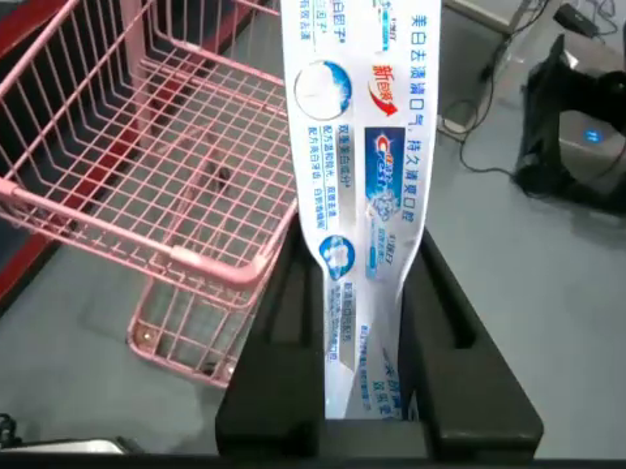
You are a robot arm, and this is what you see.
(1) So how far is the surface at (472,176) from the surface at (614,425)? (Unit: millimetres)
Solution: about 788 mm
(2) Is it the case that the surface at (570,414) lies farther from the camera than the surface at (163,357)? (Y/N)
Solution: Y
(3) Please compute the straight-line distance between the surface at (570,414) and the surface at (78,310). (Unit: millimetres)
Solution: about 1283 mm
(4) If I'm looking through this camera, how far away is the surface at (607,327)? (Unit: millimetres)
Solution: about 1244 mm
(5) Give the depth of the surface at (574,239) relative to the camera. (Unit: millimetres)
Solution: about 1346 mm
